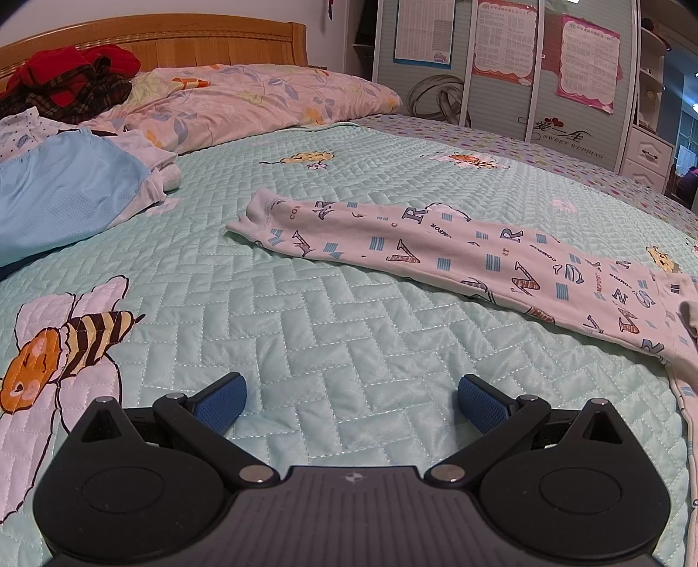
Input: which one closer to camera, the floral pillow located at (261, 100) or the mint quilted bedspread located at (331, 322)?
Output: mint quilted bedspread
Input: Is the spot at (223, 104) more than 50 inches from where the picture was taken?
Output: no
Input: In this image, is the spot at (310, 59) over 120 inches away from the camera?
Output: no
Input: What's the camera's distance to the spot at (176, 89)? (Unit: inches) Digits only.
Output: 22.3
Input: How far does the spot at (429, 237) lie from the point of view of this shot? (Unit: inches) Digits only.
Output: 9.5
Input: Camera-to-spot at (459, 302) range? (Unit: inches) Digits only.
Output: 7.7
Input: Which has more distance from the camera: the spot at (229, 412) or the spot at (533, 205)?
Output: spot at (533, 205)
Input: In three-dimensional space, how far apart are the mint quilted bedspread located at (331, 322) and the floral pillow located at (261, 100)? (Unit: inches) Digits only.
Output: 31.4
